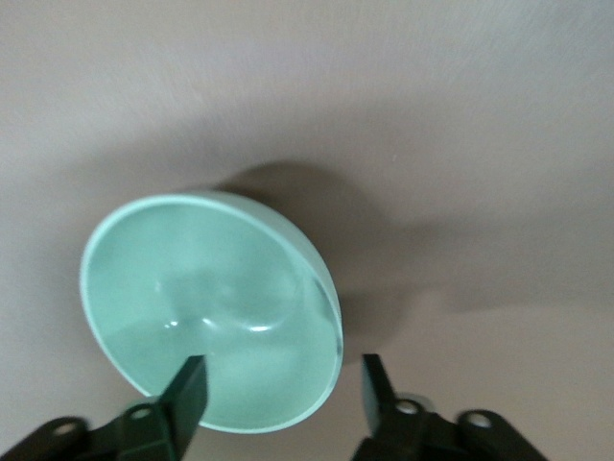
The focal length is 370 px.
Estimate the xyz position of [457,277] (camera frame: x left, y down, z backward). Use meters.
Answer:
(-0.078, 0.024, -0.195)

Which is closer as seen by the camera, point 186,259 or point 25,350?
point 186,259

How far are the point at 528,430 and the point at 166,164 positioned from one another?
10.42 inches

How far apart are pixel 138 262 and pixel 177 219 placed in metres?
0.030

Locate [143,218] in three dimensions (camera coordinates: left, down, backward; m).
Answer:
(0.082, -0.007, -0.184)

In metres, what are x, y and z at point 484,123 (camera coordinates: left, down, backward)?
(-0.078, -0.048, -0.165)

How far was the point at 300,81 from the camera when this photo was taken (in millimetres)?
176

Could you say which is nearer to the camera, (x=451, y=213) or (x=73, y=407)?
(x=451, y=213)

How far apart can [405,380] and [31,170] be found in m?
0.269

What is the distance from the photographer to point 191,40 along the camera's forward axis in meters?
0.181

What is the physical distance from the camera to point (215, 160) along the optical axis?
202 mm

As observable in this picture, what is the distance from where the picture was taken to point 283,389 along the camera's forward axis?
196 mm

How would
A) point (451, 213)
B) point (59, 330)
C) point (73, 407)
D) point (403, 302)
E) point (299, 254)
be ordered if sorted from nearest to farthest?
1. point (299, 254)
2. point (451, 213)
3. point (403, 302)
4. point (59, 330)
5. point (73, 407)

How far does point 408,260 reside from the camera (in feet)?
0.651

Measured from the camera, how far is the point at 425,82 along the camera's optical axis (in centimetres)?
16.4

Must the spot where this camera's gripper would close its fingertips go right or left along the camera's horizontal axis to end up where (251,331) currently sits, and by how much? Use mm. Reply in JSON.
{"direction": "left", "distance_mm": 24}

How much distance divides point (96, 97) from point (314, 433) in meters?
0.257

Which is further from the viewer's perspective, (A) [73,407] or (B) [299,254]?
(A) [73,407]

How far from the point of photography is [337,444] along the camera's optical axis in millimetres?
263

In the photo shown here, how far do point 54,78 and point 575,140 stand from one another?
26.5cm

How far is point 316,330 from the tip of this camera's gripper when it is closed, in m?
0.038

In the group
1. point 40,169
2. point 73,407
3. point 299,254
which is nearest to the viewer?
point 299,254

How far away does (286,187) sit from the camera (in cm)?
19.9

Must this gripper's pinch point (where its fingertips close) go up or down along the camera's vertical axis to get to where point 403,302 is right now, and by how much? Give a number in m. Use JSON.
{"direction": "up", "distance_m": 0.020}

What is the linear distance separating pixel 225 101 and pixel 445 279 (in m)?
0.147

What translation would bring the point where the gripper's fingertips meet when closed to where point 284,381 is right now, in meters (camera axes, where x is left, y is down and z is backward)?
(0.003, 0.021, -0.035)

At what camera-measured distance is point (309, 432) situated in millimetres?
264
